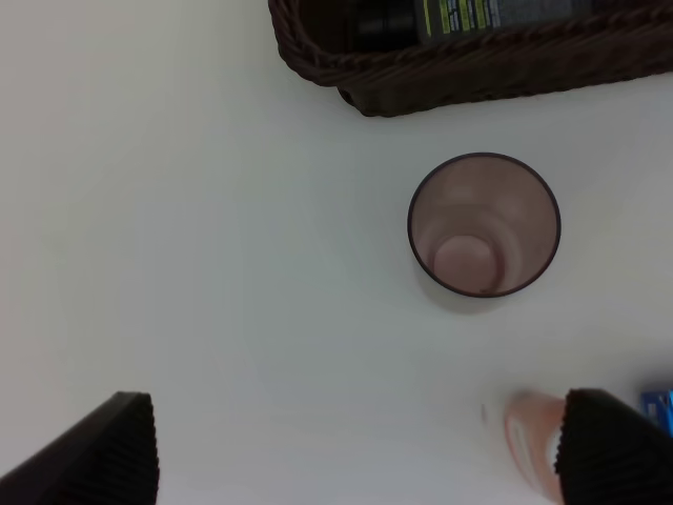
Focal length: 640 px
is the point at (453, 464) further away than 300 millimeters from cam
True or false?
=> true
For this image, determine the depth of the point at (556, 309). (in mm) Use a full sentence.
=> Looking through the camera, the point at (556, 309) is about 393 millimeters away.
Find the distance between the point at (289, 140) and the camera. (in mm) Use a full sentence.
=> Judging by eye, the point at (289, 140) is 433 millimeters from the camera.
